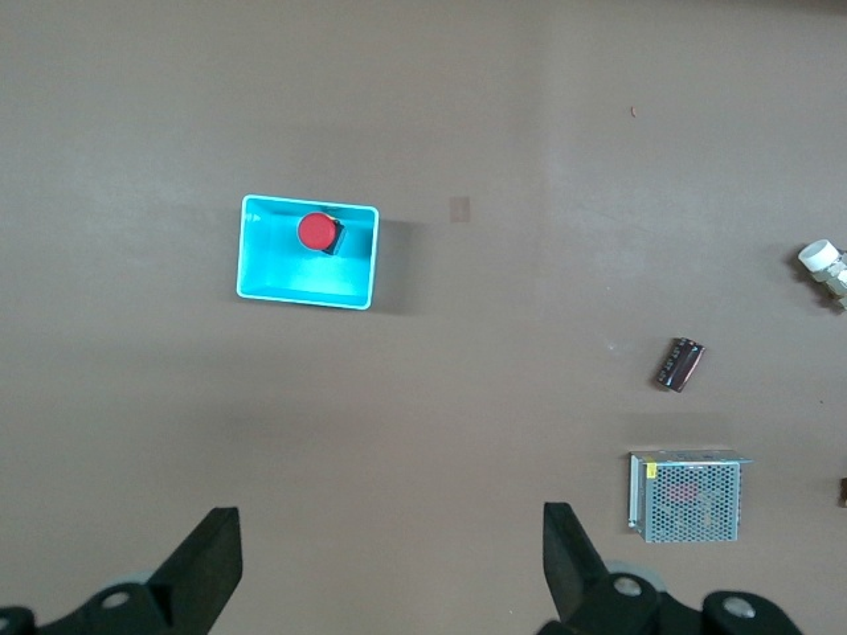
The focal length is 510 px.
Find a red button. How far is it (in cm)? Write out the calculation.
Position in the image: (315, 230)
Endpoints: (300, 222), (335, 240)
Size in the image = sqrt((335 - 300)**2 + (240 - 222)**2) = 39 px
True size ~ 4.0 cm
Distance from the camera = focal length * true size / size in the image = 510 * 4.0 / 39 = 52.3 cm
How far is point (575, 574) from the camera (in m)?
0.118
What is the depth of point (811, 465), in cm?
63.3
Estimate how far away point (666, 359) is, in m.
0.621
